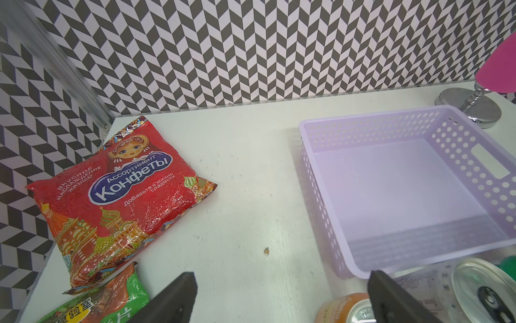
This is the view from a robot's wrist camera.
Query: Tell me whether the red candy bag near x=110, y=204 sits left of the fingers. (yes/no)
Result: yes
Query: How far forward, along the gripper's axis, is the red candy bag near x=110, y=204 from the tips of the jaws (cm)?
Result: Roughly 17.7 cm.
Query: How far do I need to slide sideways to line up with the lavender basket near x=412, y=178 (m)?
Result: I'd say 0.286 m right.
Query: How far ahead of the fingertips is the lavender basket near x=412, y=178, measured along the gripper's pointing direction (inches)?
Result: Something like 10.5 in.
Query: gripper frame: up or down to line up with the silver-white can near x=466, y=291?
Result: Move down.
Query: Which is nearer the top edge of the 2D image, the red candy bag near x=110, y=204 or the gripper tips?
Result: The red candy bag near x=110, y=204 is nearer the top of the 2D image than the gripper tips.
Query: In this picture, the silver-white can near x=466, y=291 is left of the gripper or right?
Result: Easy: right.
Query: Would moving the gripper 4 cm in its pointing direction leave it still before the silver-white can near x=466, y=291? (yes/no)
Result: no
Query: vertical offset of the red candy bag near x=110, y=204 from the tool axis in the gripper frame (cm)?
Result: Move the gripper 8.6 cm down.
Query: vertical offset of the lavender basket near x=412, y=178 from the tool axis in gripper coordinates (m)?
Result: Move the gripper 0.089 m down.
